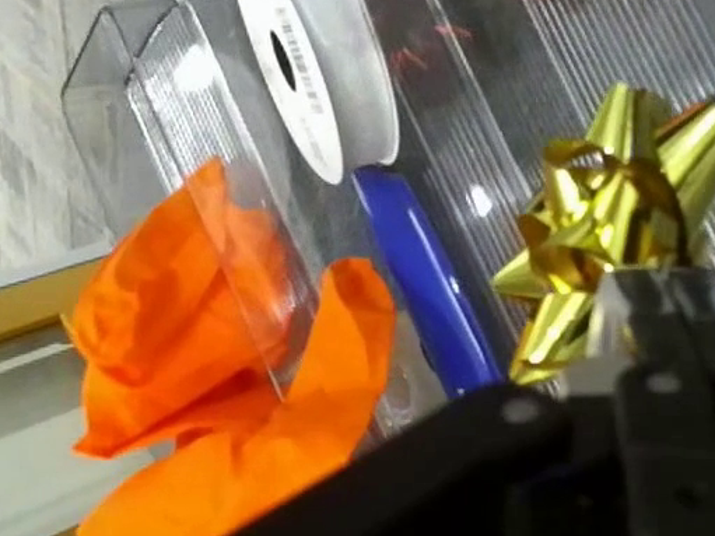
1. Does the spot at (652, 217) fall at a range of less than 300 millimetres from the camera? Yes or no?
yes
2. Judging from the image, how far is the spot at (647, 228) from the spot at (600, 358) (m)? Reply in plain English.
distance from the spot at (647, 228) to the spot at (600, 358) is roughly 0.030 metres
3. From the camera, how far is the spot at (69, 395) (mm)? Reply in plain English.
Looking through the camera, the spot at (69, 395) is about 2443 millimetres away.
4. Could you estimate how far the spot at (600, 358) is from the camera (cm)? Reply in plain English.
The z-distance from the camera to the spot at (600, 358) is 15.4 centimetres.
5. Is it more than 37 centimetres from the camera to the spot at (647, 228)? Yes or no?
no
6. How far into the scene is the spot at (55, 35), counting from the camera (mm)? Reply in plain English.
The spot at (55, 35) sits 2645 millimetres from the camera.
